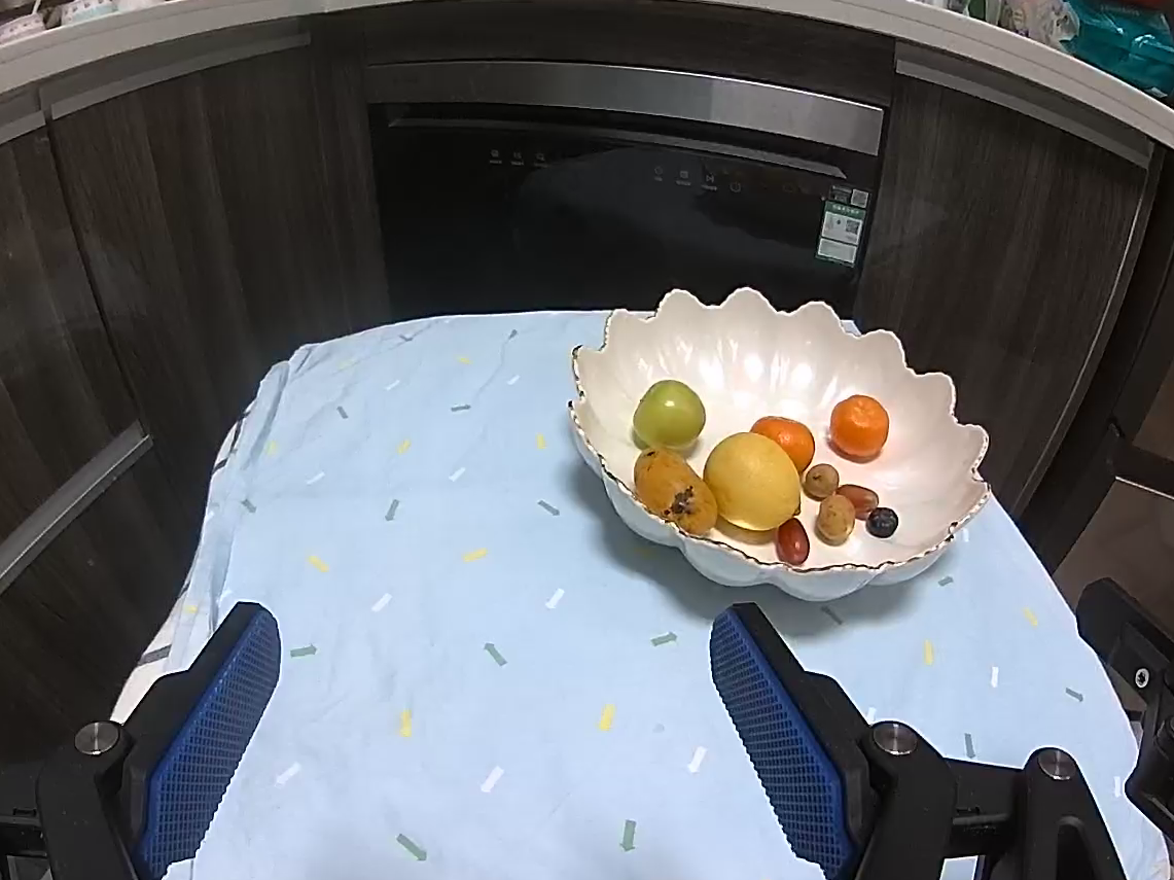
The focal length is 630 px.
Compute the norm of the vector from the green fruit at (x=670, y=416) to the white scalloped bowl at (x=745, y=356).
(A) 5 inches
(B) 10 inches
A

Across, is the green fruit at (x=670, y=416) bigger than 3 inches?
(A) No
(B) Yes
A

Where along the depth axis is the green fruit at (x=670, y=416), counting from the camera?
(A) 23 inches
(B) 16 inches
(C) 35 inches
B

